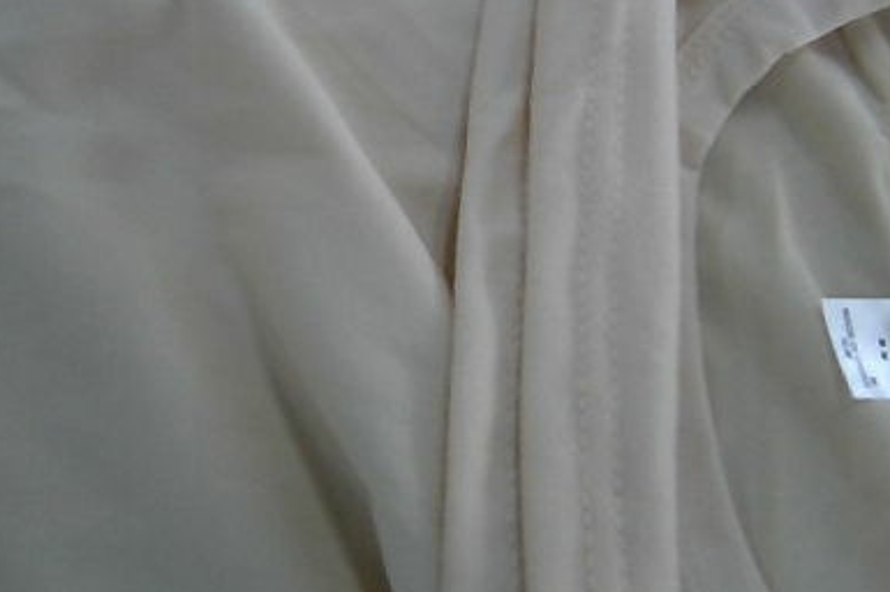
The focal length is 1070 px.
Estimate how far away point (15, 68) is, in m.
0.232
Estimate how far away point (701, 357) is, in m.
0.220
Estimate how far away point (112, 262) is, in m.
0.217
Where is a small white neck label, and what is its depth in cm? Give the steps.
Position in the image: (881, 343)
Endpoints: (879, 299), (879, 398)
Size in the image = 398 − 299 = 99 px
Physical size ≈ 2.0 cm
Depth = focal length × physical size ÷ size in the image = 1070 × 2.0 ÷ 99 = 21.6 cm
